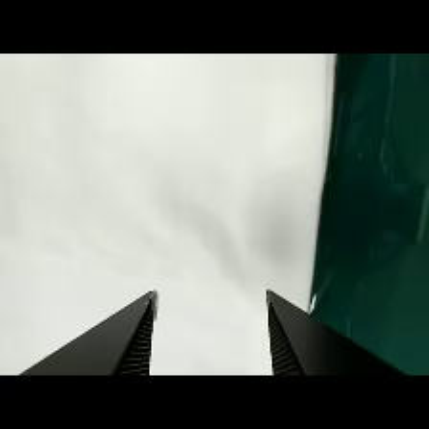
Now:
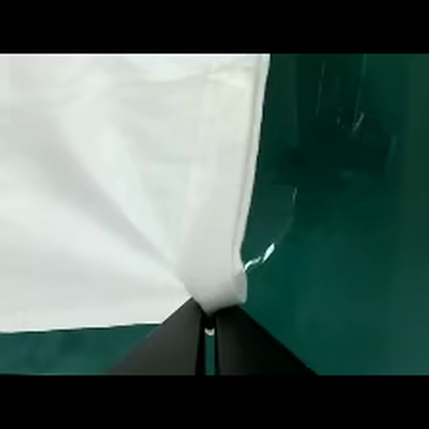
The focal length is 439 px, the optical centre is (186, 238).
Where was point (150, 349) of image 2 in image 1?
on the gripper
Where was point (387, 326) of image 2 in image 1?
out of view
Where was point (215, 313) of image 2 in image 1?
on the gripper
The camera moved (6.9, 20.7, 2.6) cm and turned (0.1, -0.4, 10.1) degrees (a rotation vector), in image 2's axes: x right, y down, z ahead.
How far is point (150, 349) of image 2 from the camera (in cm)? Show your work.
Match in image 1: it moves with the camera, so can't triangulate
Estimated depth ≈ 11.5 cm
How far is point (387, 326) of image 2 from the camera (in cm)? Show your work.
Match in image 1: out of view, so can't triangulate
Estimated depth ≈ 26.0 cm
